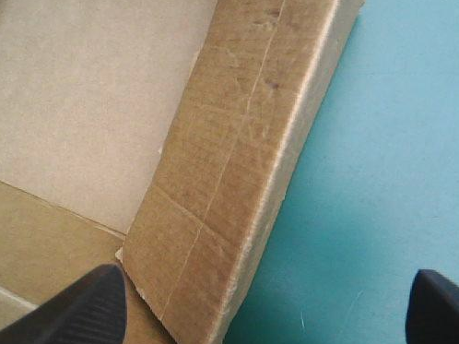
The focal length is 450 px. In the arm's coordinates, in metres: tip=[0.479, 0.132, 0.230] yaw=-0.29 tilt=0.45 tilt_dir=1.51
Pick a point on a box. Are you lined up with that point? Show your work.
Box: pixel (85, 69)
Going straight down, the gripper lands at: (290, 254)
Offset right in the picture ≈ -0.128 m
Offset up in the picture ≈ 0.110 m
Picture right, in the arm's axes = (cos(yaw), sin(yaw)) = (cos(-0.29), sin(-0.29)) = (0.958, -0.286)
Picture up, in the arm's axes = (-sin(yaw), cos(yaw)) = (0.286, 0.958)
Move = offset right × picture right + offset up × picture up = -0.128 × (0.958, -0.286) + 0.110 × (0.286, 0.958) = (-0.091, 0.142) m
New position = tip + move = (0.479, 0.132) + (-0.091, 0.142) = (0.388, 0.274) m
Distance to move = √((-0.091)² + 0.142²) = 0.169 m
Lined up (within 0.02 m)? 0.169 ≥ 0.02, so no
